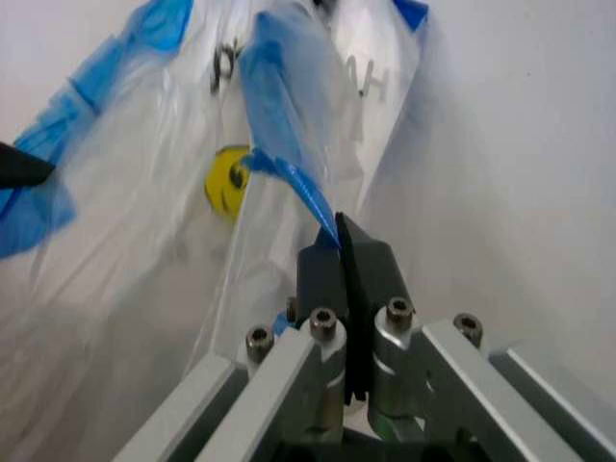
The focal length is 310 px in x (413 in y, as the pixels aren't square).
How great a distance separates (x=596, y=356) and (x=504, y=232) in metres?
0.166

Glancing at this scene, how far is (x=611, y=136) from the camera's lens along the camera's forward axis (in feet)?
1.108

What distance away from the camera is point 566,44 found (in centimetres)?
33.2

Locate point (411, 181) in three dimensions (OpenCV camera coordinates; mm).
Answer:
(141, -50, 409)

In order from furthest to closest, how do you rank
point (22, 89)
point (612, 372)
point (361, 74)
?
point (22, 89), point (612, 372), point (361, 74)

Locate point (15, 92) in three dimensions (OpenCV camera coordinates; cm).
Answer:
(-54.9, -19.9, 59.3)

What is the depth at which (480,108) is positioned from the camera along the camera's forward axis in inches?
14.49

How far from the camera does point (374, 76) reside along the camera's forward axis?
0.315m

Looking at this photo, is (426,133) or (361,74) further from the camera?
(426,133)

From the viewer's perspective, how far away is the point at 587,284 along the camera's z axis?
37.5 centimetres

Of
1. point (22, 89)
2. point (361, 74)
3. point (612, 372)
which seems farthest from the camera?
point (22, 89)

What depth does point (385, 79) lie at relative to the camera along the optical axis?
12.35 inches

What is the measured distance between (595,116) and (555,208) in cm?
8.1

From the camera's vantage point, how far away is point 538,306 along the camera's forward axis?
0.397 m

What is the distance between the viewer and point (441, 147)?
0.390m

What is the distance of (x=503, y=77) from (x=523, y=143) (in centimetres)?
6.3

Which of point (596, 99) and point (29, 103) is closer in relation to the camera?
point (596, 99)

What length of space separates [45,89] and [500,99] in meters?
0.735

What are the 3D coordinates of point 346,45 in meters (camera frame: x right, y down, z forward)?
(0.044, -0.145, 0.324)

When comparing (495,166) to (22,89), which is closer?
(495,166)

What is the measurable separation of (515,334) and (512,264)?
0.248 ft

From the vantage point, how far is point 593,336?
1.266 ft

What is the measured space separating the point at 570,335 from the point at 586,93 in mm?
222
